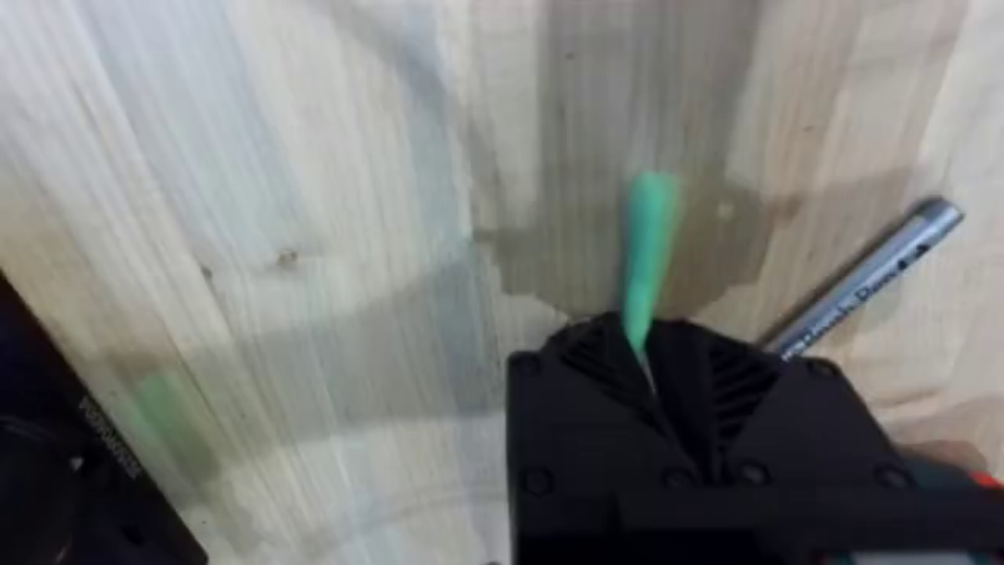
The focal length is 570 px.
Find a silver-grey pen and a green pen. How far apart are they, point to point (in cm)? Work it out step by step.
Silver-grey pen: pixel (871, 281), depth ≈ 19.5 cm
Green pen: pixel (650, 250), depth ≈ 18.7 cm
Offset across the image ≈ 7.8 cm
Depth offset = 19.5 - 18.7 = 0.8 cm
Distance = √(offset across the image² + depth offset²) = √(7.8² + 0.8²) = 7.8 cm
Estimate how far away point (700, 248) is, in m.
0.19
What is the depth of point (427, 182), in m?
0.17
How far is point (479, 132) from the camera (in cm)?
16.4
